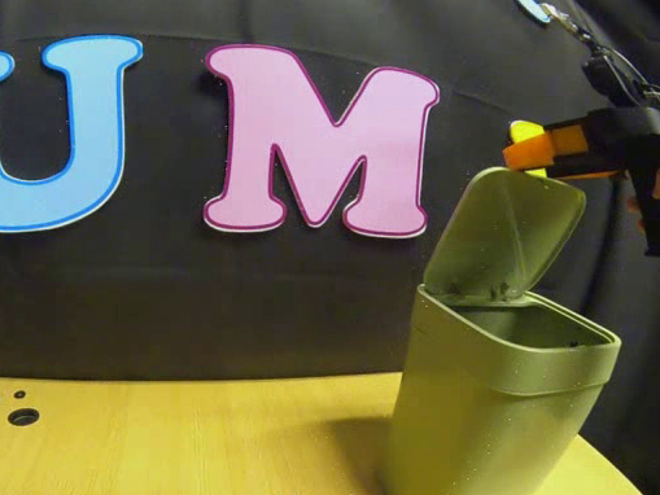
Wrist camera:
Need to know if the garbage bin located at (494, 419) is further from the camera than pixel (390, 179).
nope
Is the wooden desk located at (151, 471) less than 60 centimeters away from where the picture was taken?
yep
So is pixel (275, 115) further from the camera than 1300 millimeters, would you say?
nope
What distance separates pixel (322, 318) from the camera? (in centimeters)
Somewhere near 67.3 centimeters.
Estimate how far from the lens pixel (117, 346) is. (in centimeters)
About 55.9 centimeters.
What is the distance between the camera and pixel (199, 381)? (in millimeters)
About 671 millimeters from the camera.
